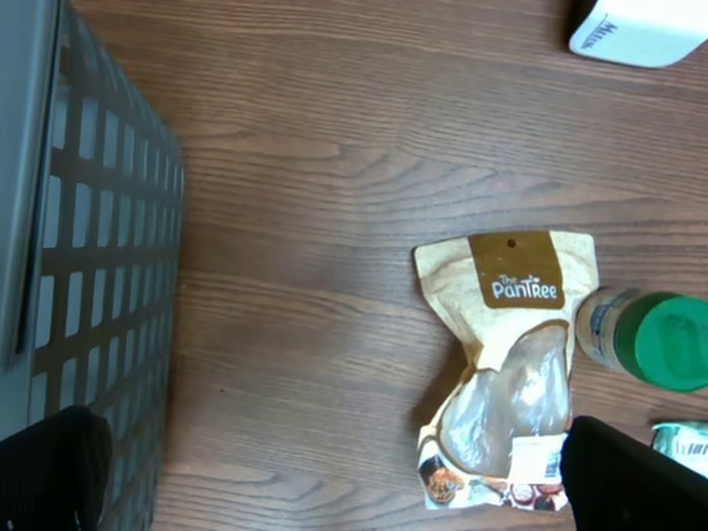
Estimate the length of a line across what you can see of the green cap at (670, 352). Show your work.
True span ≈ 6.2 cm
Opposite edges: (663, 386), (683, 297)
Span in pixels = √((683 − 663)² + (386 − 297)²) = 91 px
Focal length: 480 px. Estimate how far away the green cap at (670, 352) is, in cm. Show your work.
Depth = focal length × true span ÷ span in pixels = 480 × 6.2 ÷ 91 = 32.7 cm
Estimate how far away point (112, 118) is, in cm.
21.9
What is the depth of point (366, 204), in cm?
40.4
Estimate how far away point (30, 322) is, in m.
0.153
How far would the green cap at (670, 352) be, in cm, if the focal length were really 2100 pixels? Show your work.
Depth = focal length × true span ÷ span in pixels = 2100 × 6.2 ÷ 91 = 143.1 cm
